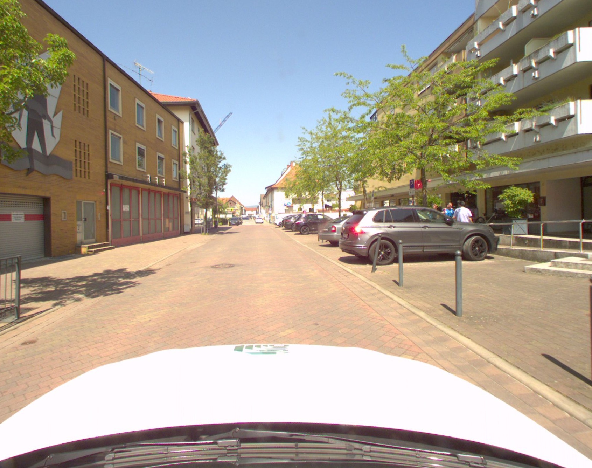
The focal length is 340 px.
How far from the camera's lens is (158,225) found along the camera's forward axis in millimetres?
23912

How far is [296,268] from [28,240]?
10385 millimetres

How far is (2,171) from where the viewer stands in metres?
10.3

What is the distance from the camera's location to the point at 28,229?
11.8 metres

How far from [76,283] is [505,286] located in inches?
378

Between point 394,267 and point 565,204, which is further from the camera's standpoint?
point 565,204

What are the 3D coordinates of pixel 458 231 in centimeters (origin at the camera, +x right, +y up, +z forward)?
(444, 11, 1013)

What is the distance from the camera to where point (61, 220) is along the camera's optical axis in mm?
13281

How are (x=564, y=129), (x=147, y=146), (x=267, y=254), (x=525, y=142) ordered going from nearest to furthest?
(x=267, y=254) < (x=564, y=129) < (x=525, y=142) < (x=147, y=146)

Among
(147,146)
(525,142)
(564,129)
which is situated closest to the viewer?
(564,129)

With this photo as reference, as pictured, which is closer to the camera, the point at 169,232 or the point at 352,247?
the point at 352,247

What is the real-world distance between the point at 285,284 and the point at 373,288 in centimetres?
185

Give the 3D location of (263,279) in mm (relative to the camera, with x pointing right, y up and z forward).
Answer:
(-860, -1074, 8279)

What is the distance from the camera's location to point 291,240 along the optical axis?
23.1m

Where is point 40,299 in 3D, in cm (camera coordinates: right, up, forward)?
(-523, -132, 641)

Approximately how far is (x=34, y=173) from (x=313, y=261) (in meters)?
11.0

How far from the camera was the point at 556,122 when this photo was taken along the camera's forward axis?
14.9 metres

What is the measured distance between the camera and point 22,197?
11495 millimetres

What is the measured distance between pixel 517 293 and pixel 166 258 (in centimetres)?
1128

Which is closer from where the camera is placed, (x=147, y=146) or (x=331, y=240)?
(x=331, y=240)

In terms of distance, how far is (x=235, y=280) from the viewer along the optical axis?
8313 mm

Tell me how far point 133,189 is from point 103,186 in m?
3.27

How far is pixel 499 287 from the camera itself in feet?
22.8
